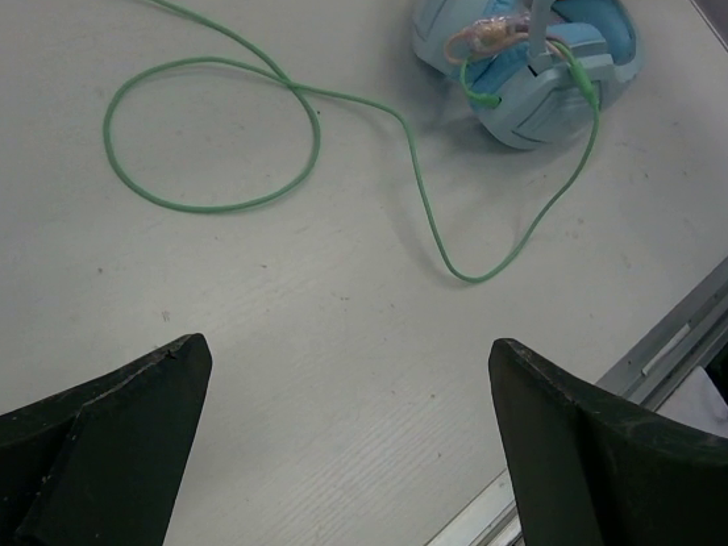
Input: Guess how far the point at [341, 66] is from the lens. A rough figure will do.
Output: ~40 centimeters
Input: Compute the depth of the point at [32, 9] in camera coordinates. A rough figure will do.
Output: ~33 centimeters
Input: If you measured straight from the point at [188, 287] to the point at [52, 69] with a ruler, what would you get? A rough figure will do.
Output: ~16 centimeters
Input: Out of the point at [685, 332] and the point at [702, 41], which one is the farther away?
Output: the point at [702, 41]
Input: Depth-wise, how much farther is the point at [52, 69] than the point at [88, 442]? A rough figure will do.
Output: ~24 centimeters
